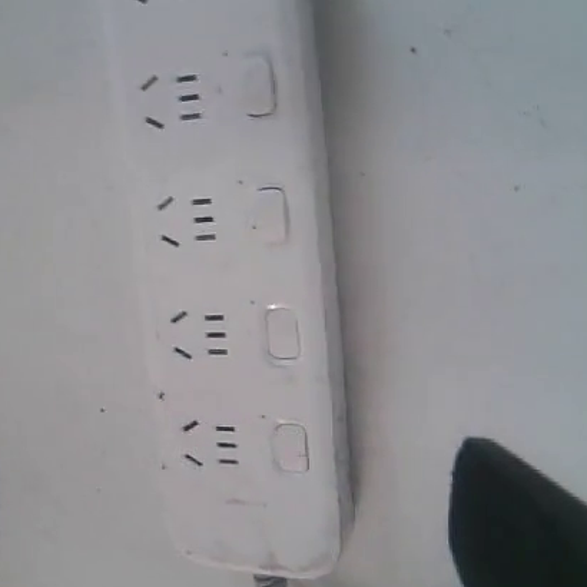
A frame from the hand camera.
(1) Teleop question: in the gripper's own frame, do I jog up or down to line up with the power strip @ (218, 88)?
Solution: Up
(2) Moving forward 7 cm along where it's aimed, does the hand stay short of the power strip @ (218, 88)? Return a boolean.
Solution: True
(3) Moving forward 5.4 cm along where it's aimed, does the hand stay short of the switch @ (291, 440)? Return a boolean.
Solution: True
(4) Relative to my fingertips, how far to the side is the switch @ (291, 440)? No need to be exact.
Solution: Right: 1 in
